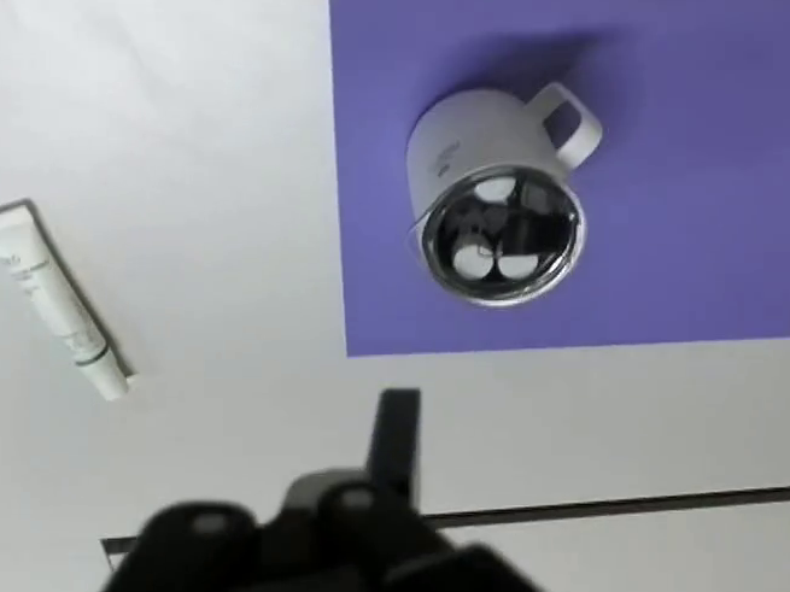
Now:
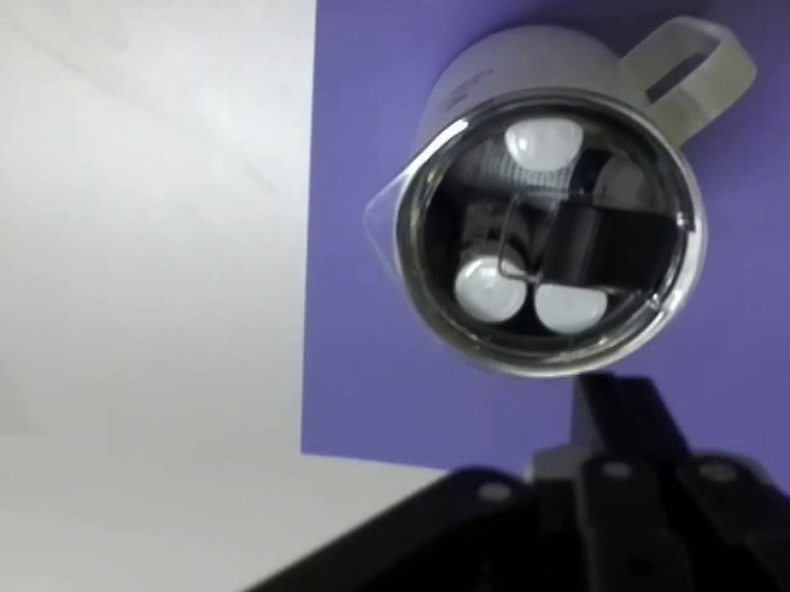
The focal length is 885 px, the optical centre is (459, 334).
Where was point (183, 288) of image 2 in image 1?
[260, 269]
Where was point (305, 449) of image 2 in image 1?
[349, 356]
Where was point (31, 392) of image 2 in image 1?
[163, 348]
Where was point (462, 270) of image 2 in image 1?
[456, 254]
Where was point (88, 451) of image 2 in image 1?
[204, 380]
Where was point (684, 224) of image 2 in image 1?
[574, 219]
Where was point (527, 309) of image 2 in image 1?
[494, 269]
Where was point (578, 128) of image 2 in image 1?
[513, 180]
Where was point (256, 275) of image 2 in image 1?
[307, 254]
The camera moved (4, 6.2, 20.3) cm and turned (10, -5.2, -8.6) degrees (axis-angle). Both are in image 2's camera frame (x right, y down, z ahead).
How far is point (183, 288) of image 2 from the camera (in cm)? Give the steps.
In image 1: (260, 269)
Lens distortion: small
Corrected for the turn = (260, 269) rotated by (-10, 5.2, 8.6) degrees = (343, 401)
Shift in x = 343 − 183 = 160 px
Pixels from centre = 343 − 459 = -116 px
Depth = (focal length × move right − pixels from centre × move ahead) / shift = (885 × 4 − (-116) × 20.3) / 160 = (3540 − (-2354.8)) / 160 = 5894.8 / 160 = 36.8 cm
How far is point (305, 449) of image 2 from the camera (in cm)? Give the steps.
In image 1: (349, 356)
Lens distortion: small
Corrected for the turn = (349, 356) rotated by (-10, 5.2, 8.6) degrees = (415, 501)
Shift in x = 415 − 305 = 110 px
Pixels from centre = 415 − 459 = -44 px
Depth = (focal length × move right − pixels from centre × move ahead) / shift = (885 × 4 − (-44) × 20.3) / 110 = (3540 − (-893.2)) / 110 = 4433.2 / 110 = 40.3 cm
